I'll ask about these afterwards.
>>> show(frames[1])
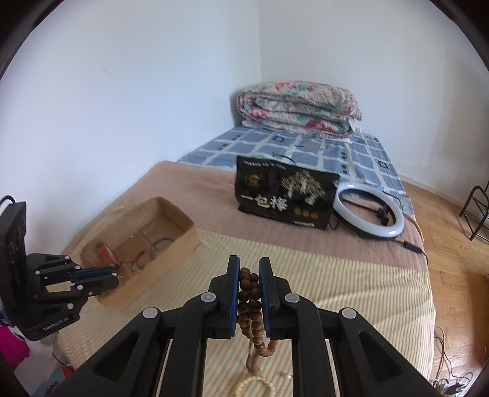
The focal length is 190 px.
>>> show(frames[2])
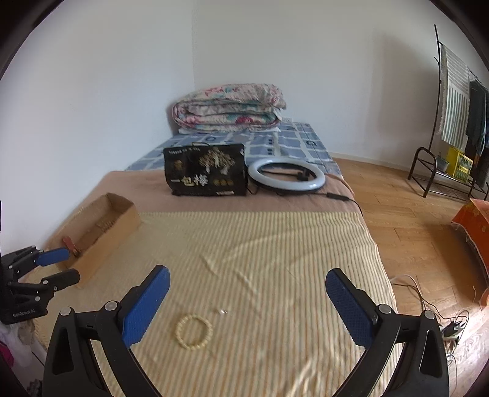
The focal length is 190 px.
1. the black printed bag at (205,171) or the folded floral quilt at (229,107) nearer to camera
The black printed bag.
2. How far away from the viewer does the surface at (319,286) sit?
294 millimetres.
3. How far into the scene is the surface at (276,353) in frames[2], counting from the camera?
209 millimetres.
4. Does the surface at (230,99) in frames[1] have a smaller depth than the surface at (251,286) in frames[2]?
No.
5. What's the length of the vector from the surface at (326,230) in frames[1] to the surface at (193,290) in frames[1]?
329 millimetres.
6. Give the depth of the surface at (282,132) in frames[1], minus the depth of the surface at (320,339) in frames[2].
821 millimetres.
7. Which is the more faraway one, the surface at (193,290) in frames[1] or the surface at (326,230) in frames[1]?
The surface at (326,230) in frames[1].
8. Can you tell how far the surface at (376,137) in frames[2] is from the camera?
1368 millimetres.
